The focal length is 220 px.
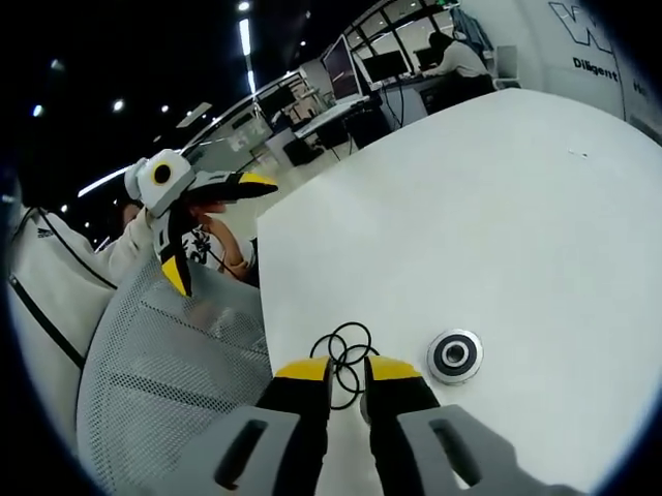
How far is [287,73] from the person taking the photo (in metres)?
4.036

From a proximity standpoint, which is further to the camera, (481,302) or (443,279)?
(443,279)

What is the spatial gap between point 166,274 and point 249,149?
18.753 ft

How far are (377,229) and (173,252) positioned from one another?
24.9cm

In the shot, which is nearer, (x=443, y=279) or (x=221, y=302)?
(x=443, y=279)

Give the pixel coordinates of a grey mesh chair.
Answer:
(156,382)

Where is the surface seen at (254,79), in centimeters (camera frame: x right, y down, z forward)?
(-202.2, -410.0, 360.2)

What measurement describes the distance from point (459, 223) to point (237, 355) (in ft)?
1.017

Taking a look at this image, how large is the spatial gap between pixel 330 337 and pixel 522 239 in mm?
224

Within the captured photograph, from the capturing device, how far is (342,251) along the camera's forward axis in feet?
0.945

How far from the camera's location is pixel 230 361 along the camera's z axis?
21.4cm

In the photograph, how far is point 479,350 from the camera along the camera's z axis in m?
0.118

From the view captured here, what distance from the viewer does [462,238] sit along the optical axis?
210mm

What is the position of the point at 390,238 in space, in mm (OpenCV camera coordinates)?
(60, -19, 264)

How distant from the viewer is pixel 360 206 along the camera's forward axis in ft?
1.133

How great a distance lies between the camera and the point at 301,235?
0.369 meters

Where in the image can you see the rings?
[348, 349]

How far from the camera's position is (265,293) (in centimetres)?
30.5

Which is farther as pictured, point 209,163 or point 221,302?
point 209,163
